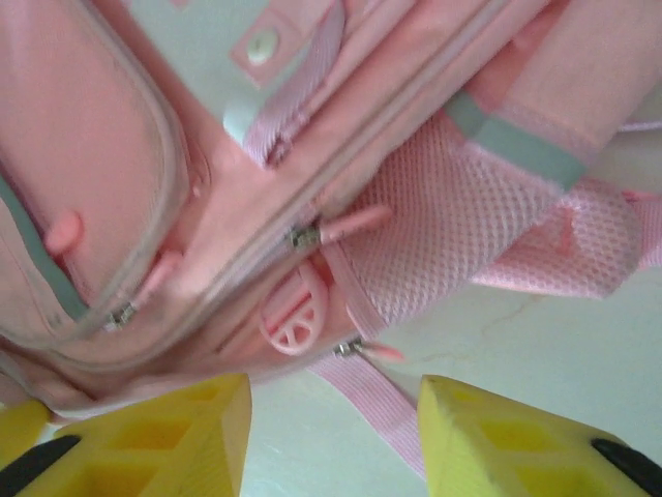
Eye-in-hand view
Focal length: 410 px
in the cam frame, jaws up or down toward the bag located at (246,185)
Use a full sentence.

To face the bag head-on, the arm should shift in its camera frame up.

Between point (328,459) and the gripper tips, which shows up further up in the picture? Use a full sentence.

In the picture, the gripper tips appear further up.

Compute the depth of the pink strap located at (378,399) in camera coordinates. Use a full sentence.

From where the picture was taken, the pink strap located at (378,399) is about 21.9 cm away.

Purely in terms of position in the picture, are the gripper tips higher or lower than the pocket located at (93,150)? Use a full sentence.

In the picture, the gripper tips appear lower than the pocket located at (93,150).

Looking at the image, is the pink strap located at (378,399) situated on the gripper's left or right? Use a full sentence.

In this image, the pink strap located at (378,399) sits on the gripper's right.

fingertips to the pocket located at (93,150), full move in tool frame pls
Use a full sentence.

Expressed in the hand's own frame, the displacement to the pocket located at (93,150) is 10.7 cm left, 3.0 cm up and 11.0 cm forward.

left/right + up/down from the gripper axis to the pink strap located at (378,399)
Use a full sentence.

It's 2.4 cm right and 9.9 cm down in the gripper's frame.

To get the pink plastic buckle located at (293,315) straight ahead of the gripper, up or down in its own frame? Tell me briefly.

Move the gripper down.

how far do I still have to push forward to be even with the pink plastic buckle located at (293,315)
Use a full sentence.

The fingertips would come level with the pink plastic buckle located at (293,315) after a forward move of 6.5 cm.

